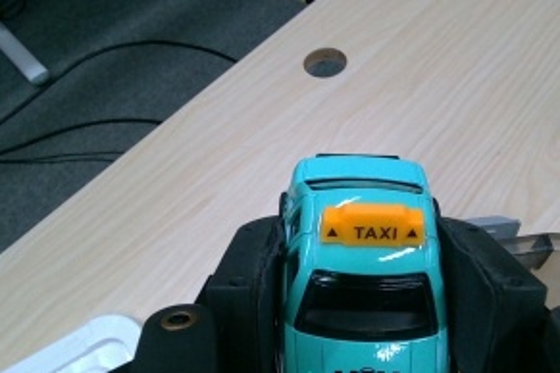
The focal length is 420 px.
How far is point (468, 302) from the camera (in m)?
0.083
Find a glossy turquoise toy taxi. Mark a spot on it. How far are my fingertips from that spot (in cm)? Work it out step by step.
Where the fingertips would meet: at (361, 254), depth ≈ 11.2 cm
Glossy turquoise toy taxi: at (362, 308), depth ≈ 8.8 cm
Forward = object depth - fingertip depth = 8.8 - 11.2 = -2.4 cm
Right of the fingertips ≈ -0.2 cm
Down from the fingertips ≈ 1.0 cm
Straight-line distance = √(forward² + right² + down²) = √((-2.4)² + (-0.2)² + 1.0²) = 2.6 cm
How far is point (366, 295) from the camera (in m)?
0.088
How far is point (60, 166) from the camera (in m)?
1.243
